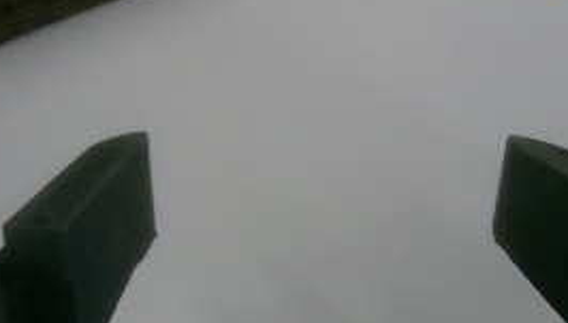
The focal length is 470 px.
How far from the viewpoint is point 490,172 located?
0.799ft

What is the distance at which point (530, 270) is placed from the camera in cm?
9.1

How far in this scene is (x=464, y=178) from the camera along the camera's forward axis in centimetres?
24.1

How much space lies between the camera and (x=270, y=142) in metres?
0.261

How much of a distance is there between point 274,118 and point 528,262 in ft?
0.638

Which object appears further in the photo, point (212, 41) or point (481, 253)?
point (212, 41)

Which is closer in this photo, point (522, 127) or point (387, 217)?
point (387, 217)

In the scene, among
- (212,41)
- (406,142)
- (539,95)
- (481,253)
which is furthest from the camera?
(212,41)

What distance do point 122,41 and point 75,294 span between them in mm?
292

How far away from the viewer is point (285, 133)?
0.265 meters

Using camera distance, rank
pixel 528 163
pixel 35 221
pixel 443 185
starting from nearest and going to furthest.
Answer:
pixel 35 221, pixel 528 163, pixel 443 185

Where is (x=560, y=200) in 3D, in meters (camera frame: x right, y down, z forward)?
(0.048, 0.007, 0.082)

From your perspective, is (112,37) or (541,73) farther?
(112,37)

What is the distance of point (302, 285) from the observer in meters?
0.204

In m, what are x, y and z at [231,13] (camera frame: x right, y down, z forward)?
(-0.040, -0.114, 0.351)

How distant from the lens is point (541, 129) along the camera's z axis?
264mm

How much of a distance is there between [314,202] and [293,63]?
4.52 inches

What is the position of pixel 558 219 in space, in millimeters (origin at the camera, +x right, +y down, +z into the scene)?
(49, 10, 83)

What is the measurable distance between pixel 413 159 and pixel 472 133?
1.66 inches

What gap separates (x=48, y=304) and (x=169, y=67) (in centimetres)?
25.7

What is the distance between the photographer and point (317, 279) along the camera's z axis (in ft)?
0.675

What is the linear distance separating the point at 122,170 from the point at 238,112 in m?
0.196

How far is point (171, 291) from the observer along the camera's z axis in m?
0.203
